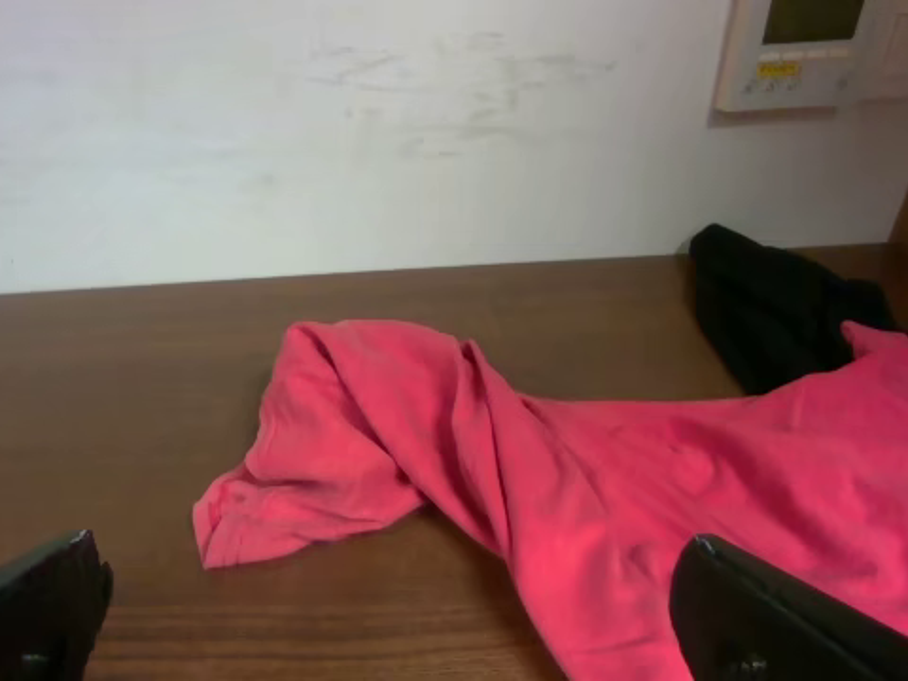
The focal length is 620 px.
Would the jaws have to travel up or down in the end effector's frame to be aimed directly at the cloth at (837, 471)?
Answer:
down
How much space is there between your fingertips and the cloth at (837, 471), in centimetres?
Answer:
30.7 centimeters
